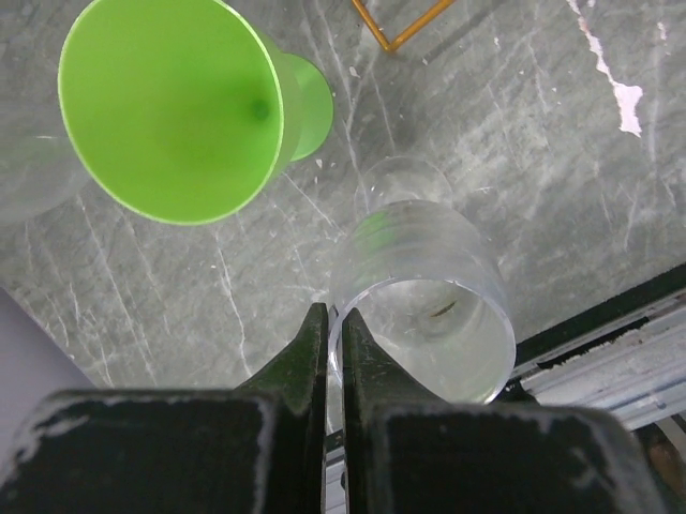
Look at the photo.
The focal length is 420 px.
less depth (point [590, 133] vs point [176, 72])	Point [176, 72]
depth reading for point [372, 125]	0.299 meters
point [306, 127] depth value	0.301 meters
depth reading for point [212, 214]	0.162 meters
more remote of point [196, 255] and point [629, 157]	Point [196, 255]
